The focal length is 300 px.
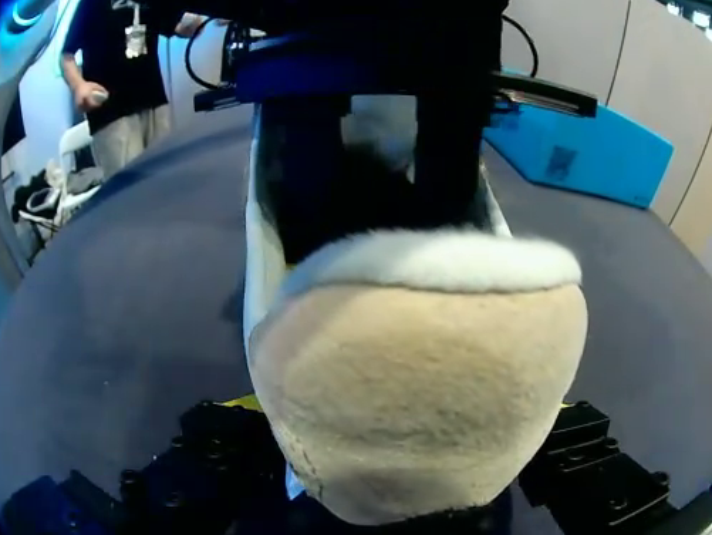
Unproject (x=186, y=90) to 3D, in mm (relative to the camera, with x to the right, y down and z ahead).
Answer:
(-1125, -1122, 1448)

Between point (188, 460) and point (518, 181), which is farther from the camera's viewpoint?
point (518, 181)

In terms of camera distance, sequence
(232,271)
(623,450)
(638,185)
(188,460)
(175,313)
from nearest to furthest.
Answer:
(188,460)
(623,450)
(175,313)
(232,271)
(638,185)

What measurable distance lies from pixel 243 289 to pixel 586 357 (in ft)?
0.755

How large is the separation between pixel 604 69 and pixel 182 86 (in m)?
2.614

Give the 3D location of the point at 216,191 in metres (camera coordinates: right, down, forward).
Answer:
(-0.151, -0.081, 0.289)

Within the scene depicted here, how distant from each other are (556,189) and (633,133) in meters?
0.172

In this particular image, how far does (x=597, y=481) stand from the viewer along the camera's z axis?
3.6 centimetres

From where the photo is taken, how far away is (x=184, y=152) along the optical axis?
1.290 ft

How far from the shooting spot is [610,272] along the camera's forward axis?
0.210m

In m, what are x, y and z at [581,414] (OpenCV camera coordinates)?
(0.061, 0.041, 0.057)

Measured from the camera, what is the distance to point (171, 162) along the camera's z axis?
366mm

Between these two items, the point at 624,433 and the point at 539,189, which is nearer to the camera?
the point at 624,433

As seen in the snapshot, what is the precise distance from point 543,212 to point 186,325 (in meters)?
0.349

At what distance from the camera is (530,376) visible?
0.139ft

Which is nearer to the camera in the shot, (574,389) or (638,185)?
(574,389)

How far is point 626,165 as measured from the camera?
29.9cm

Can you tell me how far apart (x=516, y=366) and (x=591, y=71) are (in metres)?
2.076

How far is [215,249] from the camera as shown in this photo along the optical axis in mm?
217

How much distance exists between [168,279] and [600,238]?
422 millimetres

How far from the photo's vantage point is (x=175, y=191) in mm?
296

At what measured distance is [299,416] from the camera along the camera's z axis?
4.9 centimetres

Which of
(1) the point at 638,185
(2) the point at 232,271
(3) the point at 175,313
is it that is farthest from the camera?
(1) the point at 638,185
